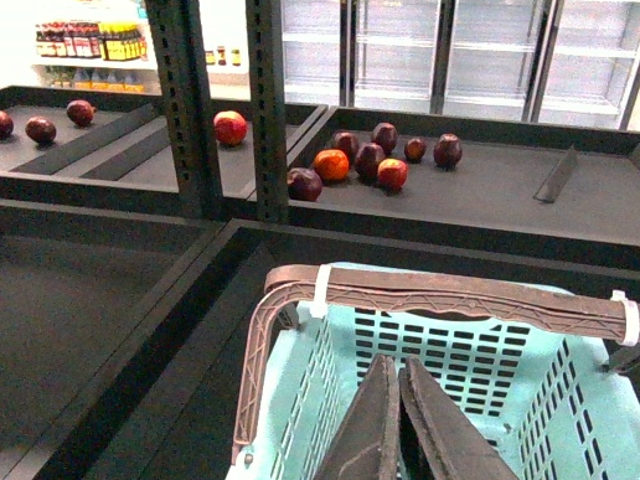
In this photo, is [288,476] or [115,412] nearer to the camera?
[288,476]

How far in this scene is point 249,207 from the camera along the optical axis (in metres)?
0.97

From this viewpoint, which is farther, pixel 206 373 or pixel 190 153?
pixel 190 153

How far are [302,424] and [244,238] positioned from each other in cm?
50.6

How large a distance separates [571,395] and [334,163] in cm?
89.3

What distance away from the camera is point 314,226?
978 millimetres

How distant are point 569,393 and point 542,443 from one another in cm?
7.3

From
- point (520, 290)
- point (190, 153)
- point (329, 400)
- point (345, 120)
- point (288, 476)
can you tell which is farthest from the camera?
point (345, 120)

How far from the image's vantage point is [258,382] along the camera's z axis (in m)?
0.33

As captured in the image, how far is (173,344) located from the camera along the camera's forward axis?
27.38 inches

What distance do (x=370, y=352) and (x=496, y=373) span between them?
145 millimetres

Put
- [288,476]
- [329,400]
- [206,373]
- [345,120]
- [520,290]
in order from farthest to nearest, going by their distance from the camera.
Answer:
[345,120]
[206,373]
[329,400]
[288,476]
[520,290]

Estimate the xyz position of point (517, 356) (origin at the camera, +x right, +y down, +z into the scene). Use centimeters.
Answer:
(21.6, 12.7, 52.3)

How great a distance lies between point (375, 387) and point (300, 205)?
0.90 m

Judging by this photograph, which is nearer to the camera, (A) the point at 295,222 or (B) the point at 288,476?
(B) the point at 288,476

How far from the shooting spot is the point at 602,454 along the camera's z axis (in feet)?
1.19

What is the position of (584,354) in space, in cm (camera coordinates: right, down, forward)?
(24.1, 10.3, 43.0)

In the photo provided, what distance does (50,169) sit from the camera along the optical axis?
4.410ft

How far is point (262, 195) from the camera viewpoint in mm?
900

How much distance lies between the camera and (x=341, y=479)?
0.06 meters

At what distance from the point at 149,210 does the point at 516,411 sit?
793mm

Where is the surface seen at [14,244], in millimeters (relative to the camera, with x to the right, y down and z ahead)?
(-606, 11, 1012)

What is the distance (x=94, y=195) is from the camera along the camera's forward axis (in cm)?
105.5
